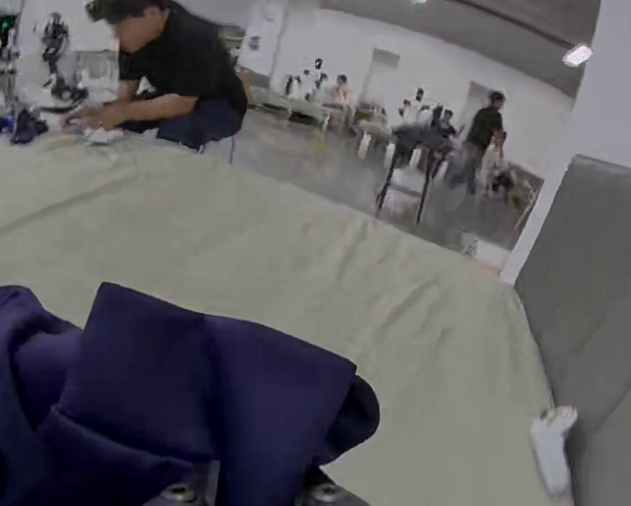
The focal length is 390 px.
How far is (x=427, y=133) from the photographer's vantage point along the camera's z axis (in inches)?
117.02

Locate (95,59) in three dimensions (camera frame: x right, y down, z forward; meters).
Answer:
(-2.914, -2.805, 4.400)

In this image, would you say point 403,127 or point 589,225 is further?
point 403,127

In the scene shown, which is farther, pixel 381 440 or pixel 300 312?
pixel 300 312

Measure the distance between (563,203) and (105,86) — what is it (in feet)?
4.36

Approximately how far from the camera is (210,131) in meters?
1.45

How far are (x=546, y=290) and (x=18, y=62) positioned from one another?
498.7cm

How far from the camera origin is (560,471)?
352mm

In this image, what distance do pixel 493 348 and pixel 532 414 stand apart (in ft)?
0.49

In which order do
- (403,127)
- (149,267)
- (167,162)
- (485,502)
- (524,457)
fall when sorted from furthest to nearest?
(403,127) → (167,162) → (149,267) → (524,457) → (485,502)

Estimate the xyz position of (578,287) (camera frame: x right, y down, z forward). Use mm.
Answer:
(477, 47, 600)

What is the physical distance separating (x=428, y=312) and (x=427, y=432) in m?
0.28

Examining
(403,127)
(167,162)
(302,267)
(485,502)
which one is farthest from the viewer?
(403,127)

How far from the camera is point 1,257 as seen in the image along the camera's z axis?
0.41m

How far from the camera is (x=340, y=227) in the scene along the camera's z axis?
89.4cm

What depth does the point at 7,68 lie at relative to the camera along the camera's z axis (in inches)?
112.47

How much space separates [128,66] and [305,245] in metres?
1.18

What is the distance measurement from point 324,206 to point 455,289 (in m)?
0.40

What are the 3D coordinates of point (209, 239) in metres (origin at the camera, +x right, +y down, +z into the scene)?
(-0.177, -0.025, 0.632)

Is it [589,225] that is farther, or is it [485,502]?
[589,225]

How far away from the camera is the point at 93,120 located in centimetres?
107.9

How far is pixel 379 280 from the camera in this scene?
0.69m

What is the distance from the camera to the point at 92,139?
39.93 inches
